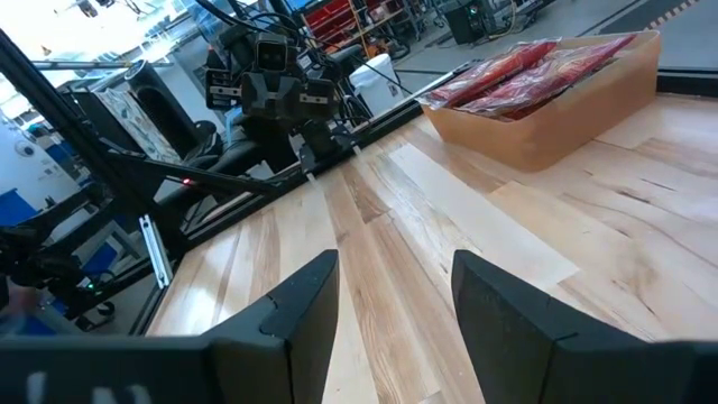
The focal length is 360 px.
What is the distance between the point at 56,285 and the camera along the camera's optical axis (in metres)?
0.761

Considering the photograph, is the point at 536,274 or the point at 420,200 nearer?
the point at 536,274

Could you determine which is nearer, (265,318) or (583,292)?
(265,318)

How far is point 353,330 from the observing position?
1.088 ft

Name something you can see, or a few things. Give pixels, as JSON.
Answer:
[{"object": "bags", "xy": [516, 77]}]

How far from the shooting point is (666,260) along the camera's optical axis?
9.47 inches

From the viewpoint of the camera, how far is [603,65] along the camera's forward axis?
1.270ft

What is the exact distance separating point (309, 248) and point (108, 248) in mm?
566

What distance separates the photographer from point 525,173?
403mm

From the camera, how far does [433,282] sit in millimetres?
333

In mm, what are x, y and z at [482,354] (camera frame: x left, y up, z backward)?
(-29, -35, -85)

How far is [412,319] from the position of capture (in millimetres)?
310

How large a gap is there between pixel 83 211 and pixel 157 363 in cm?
94.6

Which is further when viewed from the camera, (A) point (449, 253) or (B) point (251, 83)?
(B) point (251, 83)

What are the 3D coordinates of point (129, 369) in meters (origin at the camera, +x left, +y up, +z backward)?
(0.022, -0.016, -0.034)

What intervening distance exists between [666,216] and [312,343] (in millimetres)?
310

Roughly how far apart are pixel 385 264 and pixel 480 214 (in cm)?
11.4

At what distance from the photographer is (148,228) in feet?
2.287
